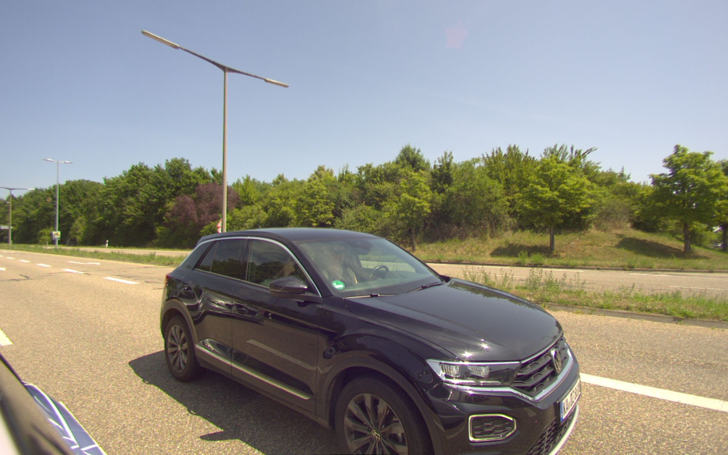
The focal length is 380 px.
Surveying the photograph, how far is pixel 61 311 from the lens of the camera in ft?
24.8

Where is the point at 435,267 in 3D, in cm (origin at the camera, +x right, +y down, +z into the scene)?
(73, 38, 359)

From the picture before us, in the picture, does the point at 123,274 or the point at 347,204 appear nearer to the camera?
the point at 123,274

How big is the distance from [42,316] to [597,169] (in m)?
36.9

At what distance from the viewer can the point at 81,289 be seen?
1066 centimetres

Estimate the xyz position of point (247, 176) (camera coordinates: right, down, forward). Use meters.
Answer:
(-14.36, -6.30, 48.98)

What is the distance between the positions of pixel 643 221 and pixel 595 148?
8.27 metres

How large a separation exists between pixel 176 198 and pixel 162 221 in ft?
15.5

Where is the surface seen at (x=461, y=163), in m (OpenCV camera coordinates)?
(8.24, -4.90, 30.26)

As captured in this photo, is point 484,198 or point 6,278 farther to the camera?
point 484,198

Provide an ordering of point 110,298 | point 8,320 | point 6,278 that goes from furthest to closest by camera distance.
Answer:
1. point 6,278
2. point 110,298
3. point 8,320

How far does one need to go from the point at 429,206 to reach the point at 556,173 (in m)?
8.59

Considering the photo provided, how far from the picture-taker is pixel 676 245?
1077 inches

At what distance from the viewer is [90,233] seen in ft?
235

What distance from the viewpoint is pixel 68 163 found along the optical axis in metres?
37.9

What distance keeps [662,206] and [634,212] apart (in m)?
3.95

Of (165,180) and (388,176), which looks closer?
(388,176)

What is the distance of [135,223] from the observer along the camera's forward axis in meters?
58.5

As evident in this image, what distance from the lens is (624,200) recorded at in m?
30.1

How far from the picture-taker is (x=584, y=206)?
2334cm

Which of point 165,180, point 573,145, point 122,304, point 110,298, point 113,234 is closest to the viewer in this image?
point 122,304

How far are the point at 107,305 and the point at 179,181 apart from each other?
52870 mm

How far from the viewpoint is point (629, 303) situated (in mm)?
6802
